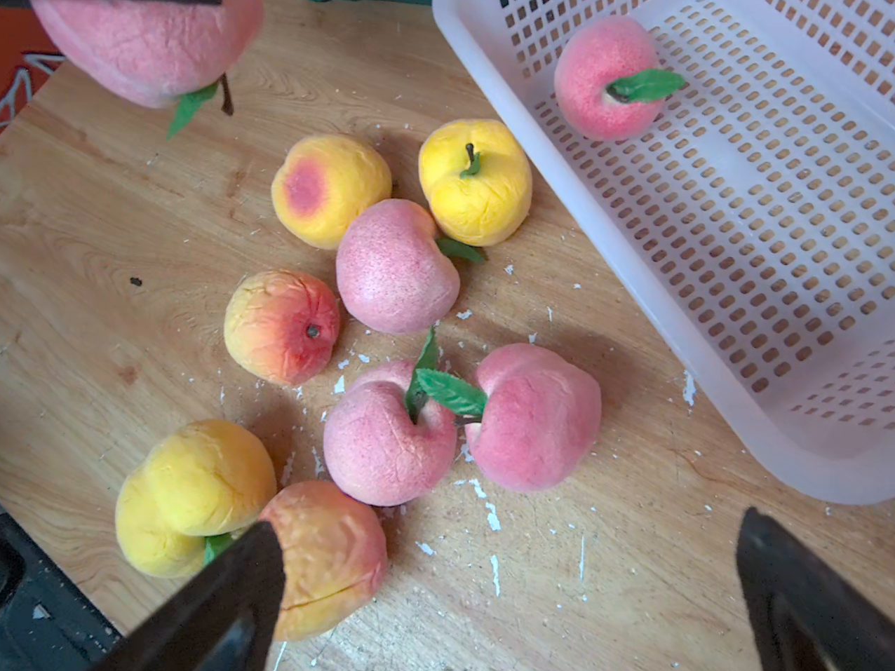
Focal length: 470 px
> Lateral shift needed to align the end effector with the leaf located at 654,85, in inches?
right: 3.3 inches
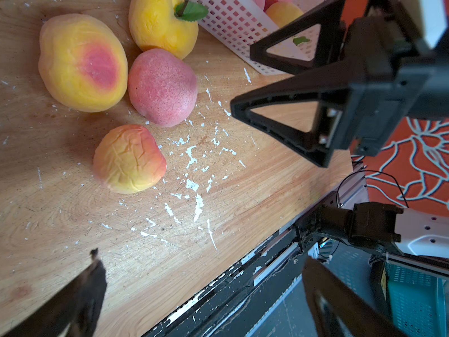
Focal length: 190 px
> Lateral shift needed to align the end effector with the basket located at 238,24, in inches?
right: 2.2 inches
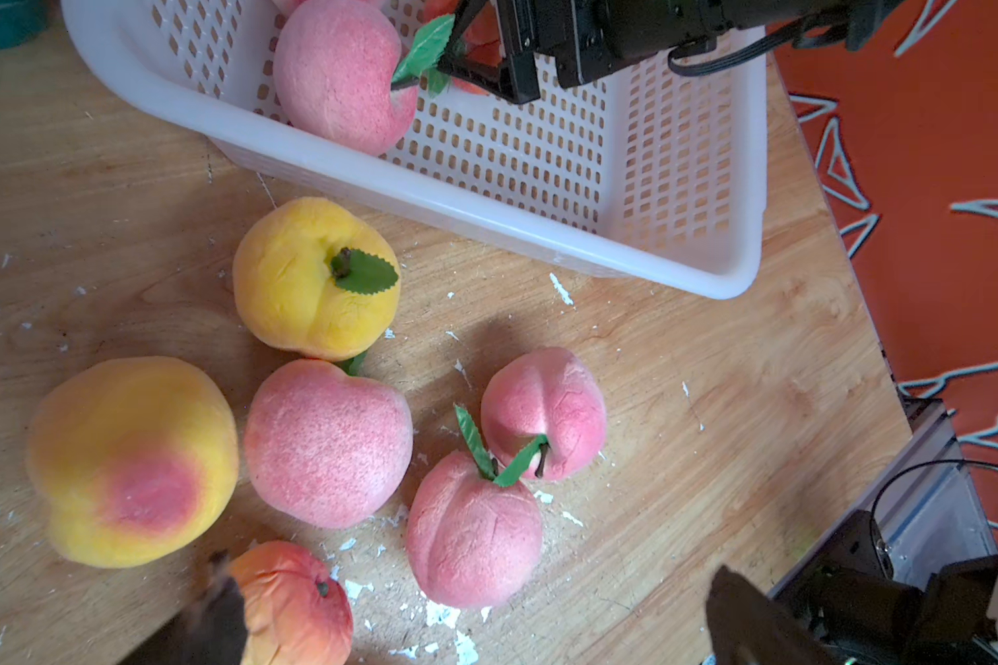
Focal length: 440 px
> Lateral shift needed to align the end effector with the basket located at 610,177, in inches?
right: 4.8 inches
